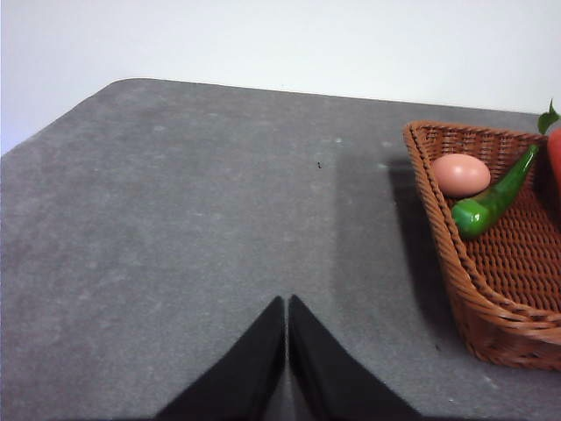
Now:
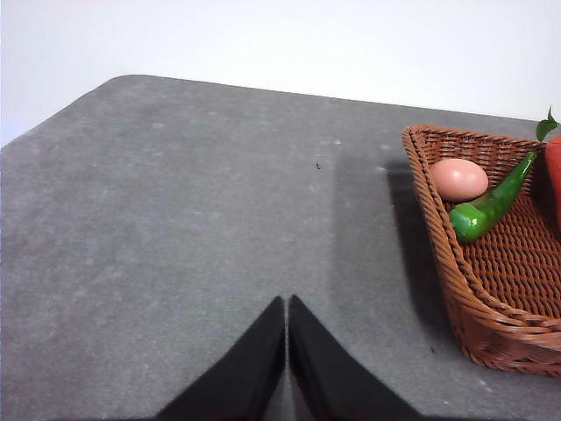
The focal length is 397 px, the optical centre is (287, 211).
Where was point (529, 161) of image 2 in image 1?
[532, 155]
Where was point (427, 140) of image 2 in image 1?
[428, 136]
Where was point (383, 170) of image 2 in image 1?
[384, 167]
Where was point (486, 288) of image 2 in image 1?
[490, 283]
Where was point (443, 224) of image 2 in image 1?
[446, 221]
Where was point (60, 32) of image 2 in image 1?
[59, 37]
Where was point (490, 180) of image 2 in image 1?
[492, 174]
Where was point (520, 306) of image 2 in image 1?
[524, 301]
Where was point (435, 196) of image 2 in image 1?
[436, 193]
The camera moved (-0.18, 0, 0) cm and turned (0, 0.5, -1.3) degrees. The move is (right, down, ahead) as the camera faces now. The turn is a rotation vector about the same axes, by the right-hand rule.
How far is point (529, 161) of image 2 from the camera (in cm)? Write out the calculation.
In image 1: (532, 155)
Lens distortion: small
With the camera's turn undone = (532, 155) rotated by (0, -0.5, 1.3) degrees = (528, 161)
Shift in x = 528 - 529 = -1 px, too small to triangulate
Depth ≈ 40.7 cm
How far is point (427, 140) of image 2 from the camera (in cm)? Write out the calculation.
In image 1: (428, 136)
Lens distortion: small
With the camera's turn undone = (428, 136) rotated by (0, -0.5, 1.3) degrees = (426, 139)
Shift in x = 426 - 427 = -1 px, too small to triangulate
Depth ≈ 44.4 cm
